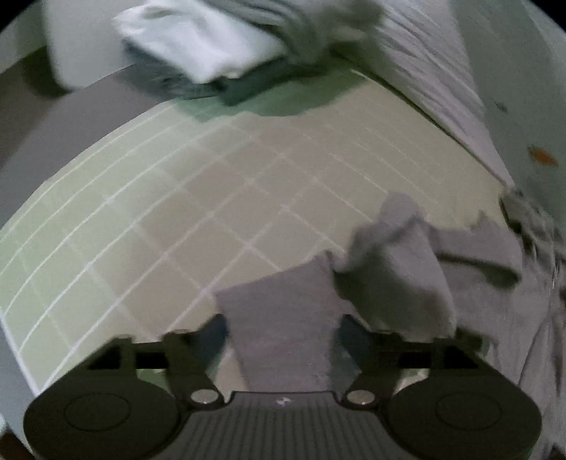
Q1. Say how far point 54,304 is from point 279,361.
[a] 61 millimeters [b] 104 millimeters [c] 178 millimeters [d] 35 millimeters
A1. [c]

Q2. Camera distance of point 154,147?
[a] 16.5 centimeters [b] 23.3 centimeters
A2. [b]

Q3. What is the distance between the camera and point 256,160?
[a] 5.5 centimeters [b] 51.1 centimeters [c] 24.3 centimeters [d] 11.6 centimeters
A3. [c]

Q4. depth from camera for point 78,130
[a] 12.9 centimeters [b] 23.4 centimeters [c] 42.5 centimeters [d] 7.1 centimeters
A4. [b]

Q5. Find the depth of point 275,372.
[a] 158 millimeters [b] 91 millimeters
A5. [a]

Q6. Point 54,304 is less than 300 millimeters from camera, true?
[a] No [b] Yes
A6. [b]

